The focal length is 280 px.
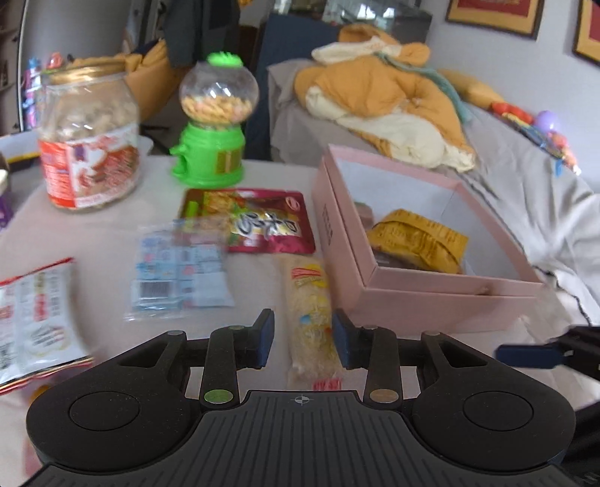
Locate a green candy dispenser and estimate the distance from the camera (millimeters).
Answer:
(216, 124), 269 millimeters

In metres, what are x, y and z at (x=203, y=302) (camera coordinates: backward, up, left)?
(-0.177, -0.037, 0.064)

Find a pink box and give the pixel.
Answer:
(443, 300)

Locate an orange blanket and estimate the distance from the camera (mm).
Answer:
(383, 101), 853 mm

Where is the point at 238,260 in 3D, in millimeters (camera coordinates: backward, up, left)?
(-227, -10, 51)

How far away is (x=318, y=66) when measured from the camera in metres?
1.044

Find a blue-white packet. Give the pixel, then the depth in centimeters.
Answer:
(180,270), 18.5 centimeters

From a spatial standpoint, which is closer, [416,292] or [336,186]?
[416,292]

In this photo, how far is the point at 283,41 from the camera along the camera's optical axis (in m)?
1.179

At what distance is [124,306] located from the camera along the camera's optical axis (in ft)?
0.537

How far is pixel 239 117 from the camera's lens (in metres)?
0.276

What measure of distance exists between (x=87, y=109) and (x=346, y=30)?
59.38 inches

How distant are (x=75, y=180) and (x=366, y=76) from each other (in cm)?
97.8

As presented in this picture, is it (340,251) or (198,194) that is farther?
(198,194)

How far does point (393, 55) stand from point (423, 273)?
1206 mm

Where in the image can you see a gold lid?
(86, 73)

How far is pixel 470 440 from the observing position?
0.040 metres

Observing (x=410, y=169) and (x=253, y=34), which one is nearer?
(x=410, y=169)

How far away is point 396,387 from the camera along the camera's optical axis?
0.063m

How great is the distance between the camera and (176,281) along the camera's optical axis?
6.99 inches

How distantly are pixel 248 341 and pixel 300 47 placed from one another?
5.161 ft

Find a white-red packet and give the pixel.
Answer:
(34,315)

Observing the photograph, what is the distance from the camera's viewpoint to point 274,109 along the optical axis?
1316 mm
